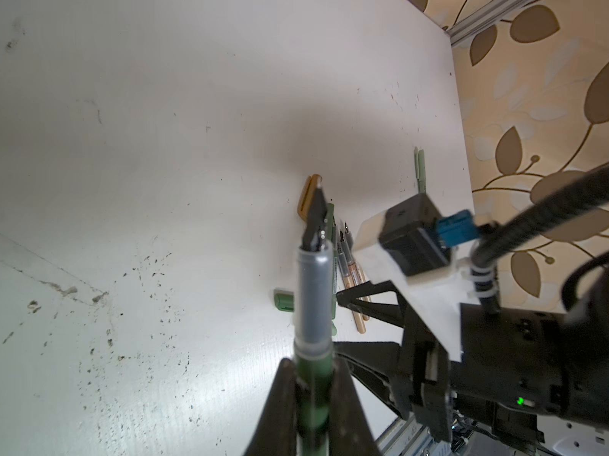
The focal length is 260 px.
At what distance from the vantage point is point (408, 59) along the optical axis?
508 millimetres

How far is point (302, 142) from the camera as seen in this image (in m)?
0.321

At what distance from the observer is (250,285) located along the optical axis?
0.262 metres

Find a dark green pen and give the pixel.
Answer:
(312, 292)

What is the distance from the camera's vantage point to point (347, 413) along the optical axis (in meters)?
0.066

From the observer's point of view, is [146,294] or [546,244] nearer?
[146,294]

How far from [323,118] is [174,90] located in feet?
0.601

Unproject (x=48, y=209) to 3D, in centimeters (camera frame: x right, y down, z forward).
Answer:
(-17.4, -1.2, 18.0)

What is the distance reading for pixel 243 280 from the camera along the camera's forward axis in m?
0.258

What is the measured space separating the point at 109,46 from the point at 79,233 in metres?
0.141

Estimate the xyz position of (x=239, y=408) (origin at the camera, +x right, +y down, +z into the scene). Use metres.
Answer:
(-0.061, 0.160, 0.244)

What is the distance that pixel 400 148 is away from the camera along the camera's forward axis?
1.508 feet

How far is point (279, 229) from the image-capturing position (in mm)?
289

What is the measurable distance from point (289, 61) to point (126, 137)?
20.9 centimetres

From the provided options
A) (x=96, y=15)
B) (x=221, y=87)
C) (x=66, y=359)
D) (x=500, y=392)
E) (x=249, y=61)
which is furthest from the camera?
(x=249, y=61)

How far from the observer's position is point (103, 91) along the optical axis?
20.4 centimetres

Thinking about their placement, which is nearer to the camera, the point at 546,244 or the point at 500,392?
the point at 500,392

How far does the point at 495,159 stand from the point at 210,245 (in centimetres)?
75.2
